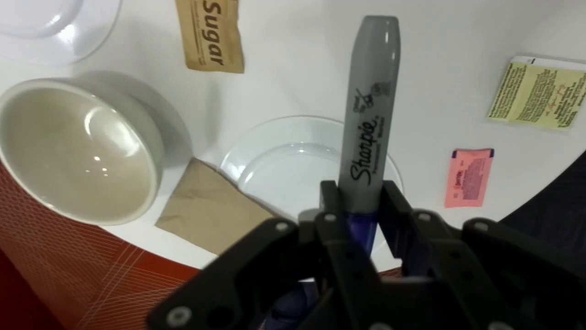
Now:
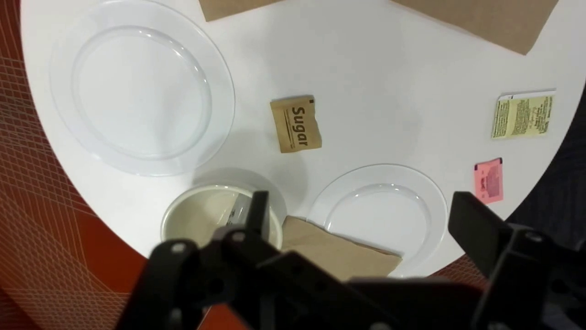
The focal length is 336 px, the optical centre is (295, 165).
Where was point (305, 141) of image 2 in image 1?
[219, 58]
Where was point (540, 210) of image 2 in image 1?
[541, 232]
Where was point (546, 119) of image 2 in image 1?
[575, 107]
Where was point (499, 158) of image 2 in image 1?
[490, 150]
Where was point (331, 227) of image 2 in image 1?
[246, 186]
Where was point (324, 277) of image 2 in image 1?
on the gripper
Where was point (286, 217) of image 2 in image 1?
[192, 159]
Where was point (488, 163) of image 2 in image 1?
[473, 152]
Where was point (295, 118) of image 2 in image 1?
[207, 18]
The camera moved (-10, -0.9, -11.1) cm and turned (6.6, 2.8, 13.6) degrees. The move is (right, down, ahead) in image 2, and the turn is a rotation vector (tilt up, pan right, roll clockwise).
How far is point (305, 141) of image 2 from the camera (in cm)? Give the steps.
Same point in image 1: (219, 58)
Lens distortion: small
Without the rotation = (219, 58) rotated by (-6.6, -2.8, -13.6) degrees = (186, 120)
Disparity in x = 186 - 305 = -119 px
Pixels from centre = 186 - 295 = -109 px
Depth = (focal length × move right - pixels from centre × move ahead) / disparity = (336 × (-10) - (-109) × (-11.1)) / (-119) = (-3360 - 1209.9) / (-119) = -4569.9 / (-119) = 38.4 cm
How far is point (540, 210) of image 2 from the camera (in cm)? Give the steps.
Same point in image 1: (541, 232)
Lens distortion: small
Without the rotation = (541, 232) rotated by (-6.6, -2.8, -13.6) degrees = (534, 212)
Disparity in x = 534 - 540 = -6 px, too small to triangulate
Estimated depth ≈ 117.8 cm
